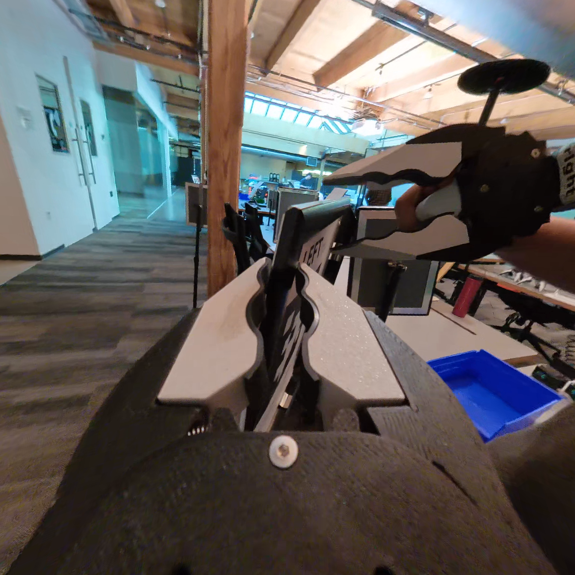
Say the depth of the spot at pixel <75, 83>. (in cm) about 361.3 centimetres
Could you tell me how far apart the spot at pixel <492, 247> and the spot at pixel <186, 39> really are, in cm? about 674.0 centimetres
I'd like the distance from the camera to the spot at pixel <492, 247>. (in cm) about 18.3 centimetres
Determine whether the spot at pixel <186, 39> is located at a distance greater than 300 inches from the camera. no
